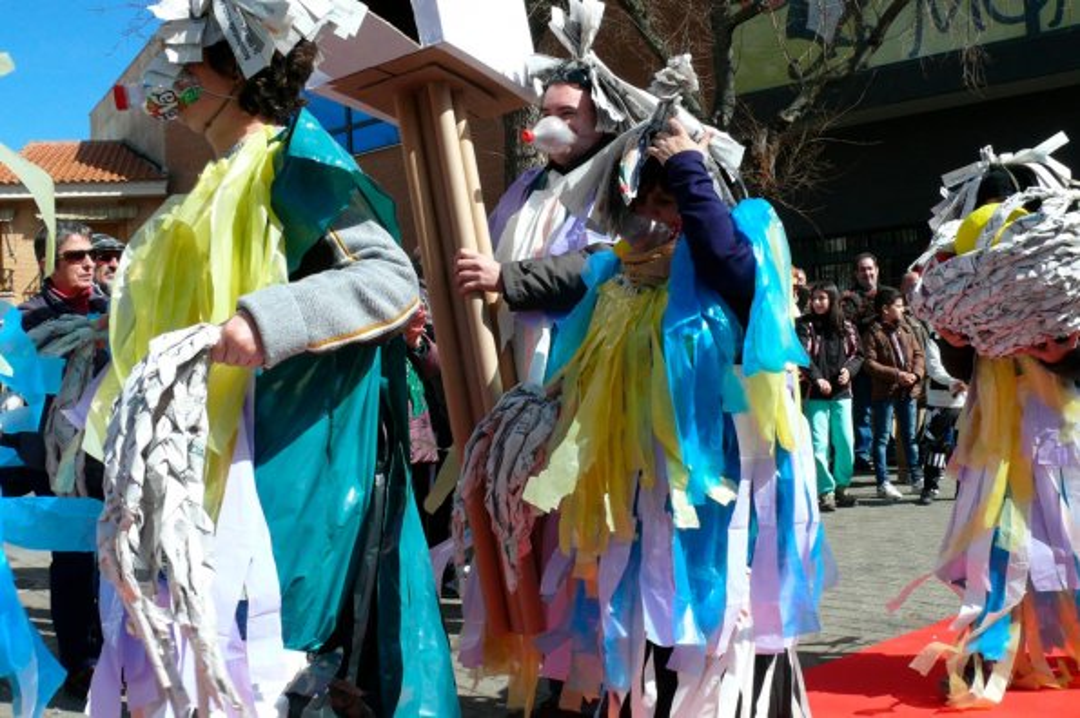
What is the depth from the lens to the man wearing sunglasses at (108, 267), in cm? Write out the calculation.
Edges: (117, 238), (100, 289)
Actual size across the view: about 23.6 cm
Size in pixels = sqrt((117 - 100)^2 + (289 - 238)^2) = 54 px
Focal length: about 1240 px
Distance = focal length * actual size / size in pixels = 1240 * 23.6 / 54 = 541.9 cm
